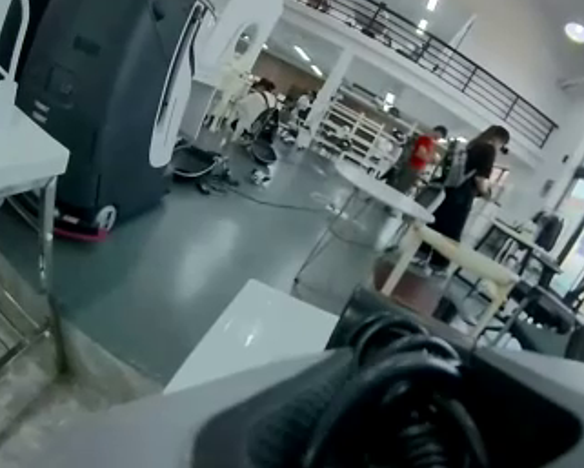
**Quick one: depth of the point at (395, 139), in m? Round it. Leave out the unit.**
5.4

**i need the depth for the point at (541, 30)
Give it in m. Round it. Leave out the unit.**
3.3

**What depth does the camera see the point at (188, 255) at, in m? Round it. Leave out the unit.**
1.4

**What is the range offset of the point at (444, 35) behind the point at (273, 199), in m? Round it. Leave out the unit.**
2.1

